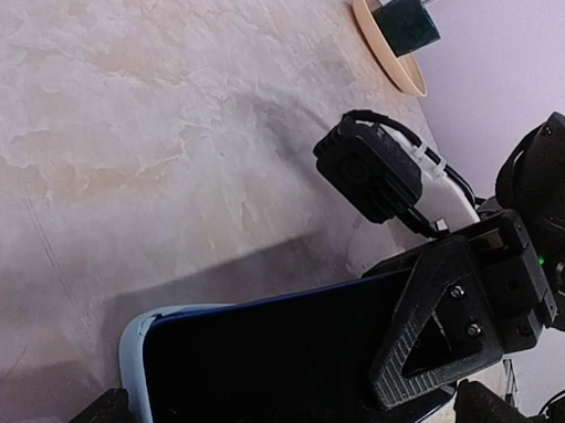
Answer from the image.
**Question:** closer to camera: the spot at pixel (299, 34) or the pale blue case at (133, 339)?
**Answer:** the pale blue case at (133, 339)

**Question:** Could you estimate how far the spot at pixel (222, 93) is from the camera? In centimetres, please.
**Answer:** 19.4 centimetres

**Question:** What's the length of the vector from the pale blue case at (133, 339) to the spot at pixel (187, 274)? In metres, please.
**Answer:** 0.039 metres

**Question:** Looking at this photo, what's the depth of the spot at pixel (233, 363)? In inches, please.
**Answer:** 4.4 inches

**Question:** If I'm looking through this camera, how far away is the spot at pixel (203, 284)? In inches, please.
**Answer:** 5.7 inches

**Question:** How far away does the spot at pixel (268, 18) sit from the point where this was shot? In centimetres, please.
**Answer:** 27.2 centimetres

